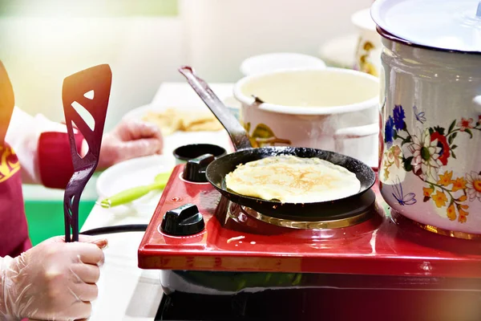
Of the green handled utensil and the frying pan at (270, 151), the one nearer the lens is the frying pan.
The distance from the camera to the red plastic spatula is 1.1 m.
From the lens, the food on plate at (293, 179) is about 1.2 m away.
